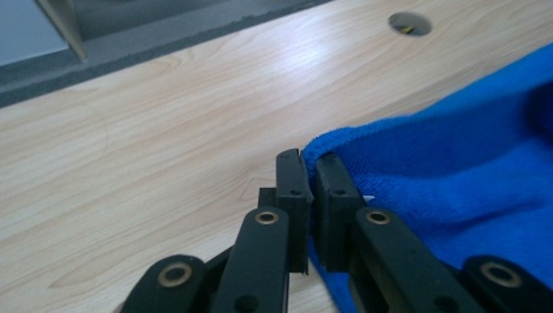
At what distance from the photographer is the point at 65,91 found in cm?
26.5

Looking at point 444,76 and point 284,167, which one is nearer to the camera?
point 284,167

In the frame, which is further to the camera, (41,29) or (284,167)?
(41,29)

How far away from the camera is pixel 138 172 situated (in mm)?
216

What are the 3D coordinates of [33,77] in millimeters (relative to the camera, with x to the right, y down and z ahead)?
(-973, -316, 1121)

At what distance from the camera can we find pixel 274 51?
0.973 feet

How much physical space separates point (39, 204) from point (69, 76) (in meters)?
1.20

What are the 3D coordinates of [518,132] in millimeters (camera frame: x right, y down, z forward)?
(185, -19, 215)

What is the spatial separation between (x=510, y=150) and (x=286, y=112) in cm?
17.9

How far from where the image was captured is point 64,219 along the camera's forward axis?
195mm

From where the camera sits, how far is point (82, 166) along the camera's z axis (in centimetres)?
22.0

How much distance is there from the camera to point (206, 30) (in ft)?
4.25

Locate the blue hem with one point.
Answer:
(418, 170)

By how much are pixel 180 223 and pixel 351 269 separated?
0.15 m

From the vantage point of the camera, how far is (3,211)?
19.9 cm

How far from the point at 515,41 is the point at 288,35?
9.68 inches

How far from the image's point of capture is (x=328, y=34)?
1.024ft

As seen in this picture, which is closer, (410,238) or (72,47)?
(410,238)
